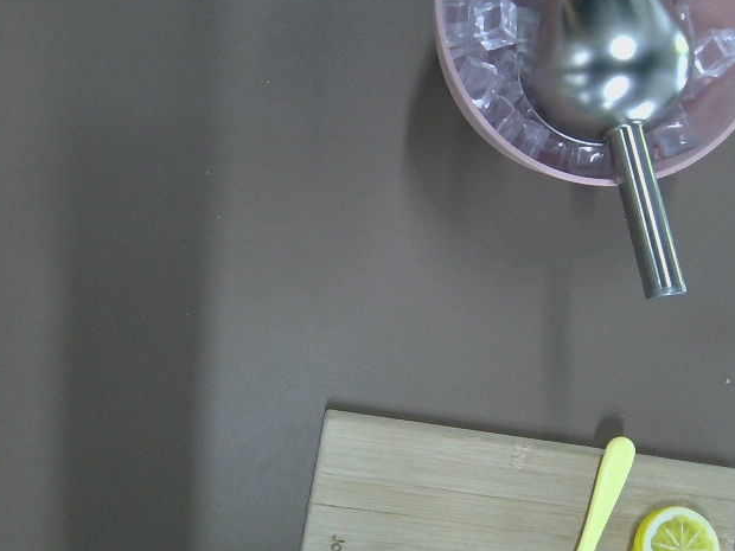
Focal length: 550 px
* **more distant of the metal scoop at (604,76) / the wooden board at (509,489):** The wooden board.
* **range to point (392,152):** 387 millimetres.
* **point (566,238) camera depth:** 404 millimetres.
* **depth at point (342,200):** 387 millimetres.
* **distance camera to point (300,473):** 401 millimetres.
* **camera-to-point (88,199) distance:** 371 millimetres.
